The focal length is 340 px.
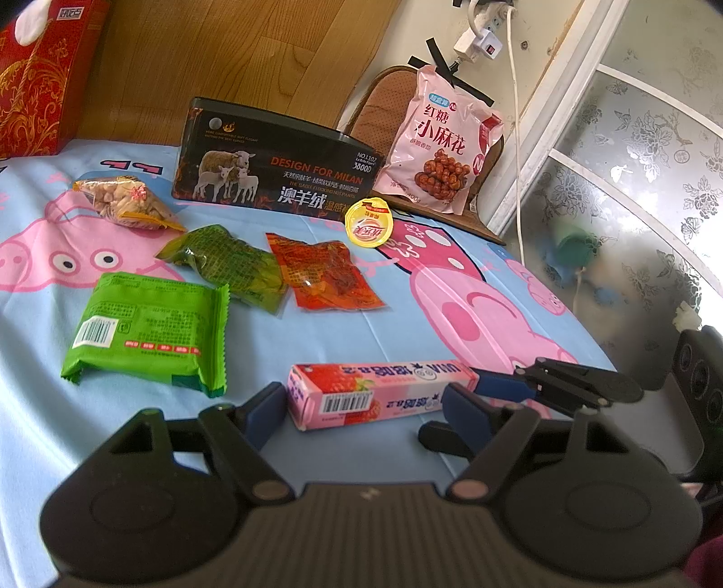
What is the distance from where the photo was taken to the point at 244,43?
32.8 cm

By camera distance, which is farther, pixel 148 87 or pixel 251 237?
pixel 148 87

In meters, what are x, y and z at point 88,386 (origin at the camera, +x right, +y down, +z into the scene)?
(-0.120, 0.032, 0.105)

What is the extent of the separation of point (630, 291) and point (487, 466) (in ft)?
2.19

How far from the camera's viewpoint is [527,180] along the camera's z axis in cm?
67.7

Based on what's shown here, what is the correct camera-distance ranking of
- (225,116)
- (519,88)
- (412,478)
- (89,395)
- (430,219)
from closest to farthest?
1. (89,395)
2. (412,478)
3. (225,116)
4. (430,219)
5. (519,88)

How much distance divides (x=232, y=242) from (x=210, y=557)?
207mm

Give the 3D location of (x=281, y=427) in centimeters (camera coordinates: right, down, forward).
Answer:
(-3.9, 5.1, 14.1)

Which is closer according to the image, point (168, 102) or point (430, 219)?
point (168, 102)

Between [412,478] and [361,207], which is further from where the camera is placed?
[361,207]

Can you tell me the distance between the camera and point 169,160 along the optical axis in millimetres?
312

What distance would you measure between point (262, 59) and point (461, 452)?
1.677 ft

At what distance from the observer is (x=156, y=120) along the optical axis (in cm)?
34.6

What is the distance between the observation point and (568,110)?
56.3 centimetres

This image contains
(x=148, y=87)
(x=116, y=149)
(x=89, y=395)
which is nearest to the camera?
(x=89, y=395)

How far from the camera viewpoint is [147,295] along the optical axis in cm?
13.5

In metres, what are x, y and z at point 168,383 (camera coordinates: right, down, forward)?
(-0.085, 0.030, 0.123)

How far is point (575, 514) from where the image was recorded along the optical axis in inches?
1.82

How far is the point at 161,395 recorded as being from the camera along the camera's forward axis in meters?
0.12

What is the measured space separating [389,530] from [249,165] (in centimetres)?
29.0

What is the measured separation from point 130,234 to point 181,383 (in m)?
0.13

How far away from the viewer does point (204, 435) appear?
8.0 centimetres

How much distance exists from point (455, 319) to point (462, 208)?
0.42m
